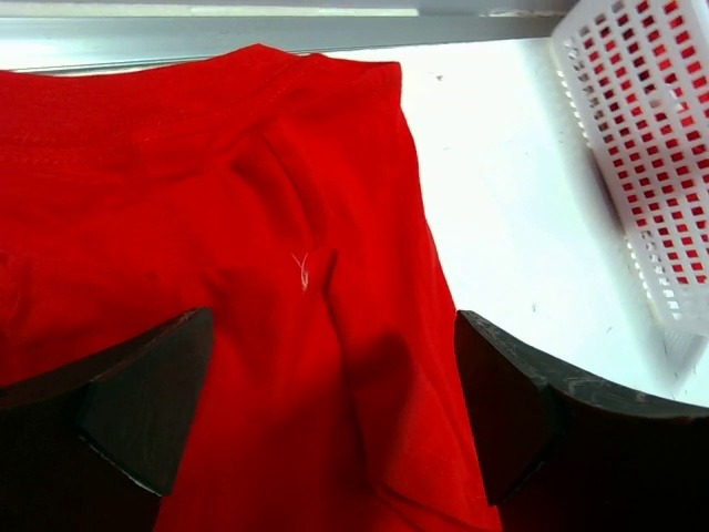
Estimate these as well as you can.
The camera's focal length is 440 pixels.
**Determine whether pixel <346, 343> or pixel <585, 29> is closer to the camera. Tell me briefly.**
That's pixel <346, 343>.

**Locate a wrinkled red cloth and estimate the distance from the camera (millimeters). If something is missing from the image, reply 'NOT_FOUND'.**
<222, 200>, 169 millimetres

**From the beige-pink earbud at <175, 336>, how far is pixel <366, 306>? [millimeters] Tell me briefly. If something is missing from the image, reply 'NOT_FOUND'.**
NOT_FOUND

